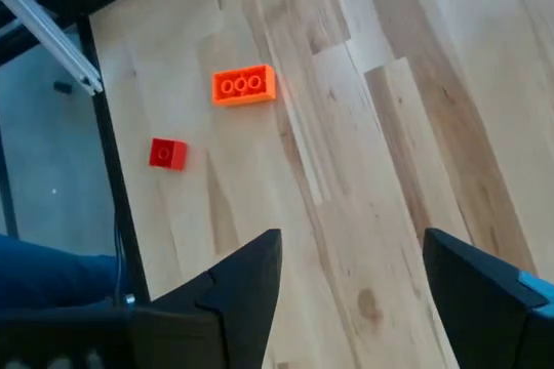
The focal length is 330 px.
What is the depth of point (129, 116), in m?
0.413
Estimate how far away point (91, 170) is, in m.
1.497
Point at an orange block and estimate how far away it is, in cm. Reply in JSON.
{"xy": [243, 86], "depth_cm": 35.8}
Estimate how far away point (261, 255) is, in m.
0.082
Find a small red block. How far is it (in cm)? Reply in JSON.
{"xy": [166, 155], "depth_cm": 36.8}
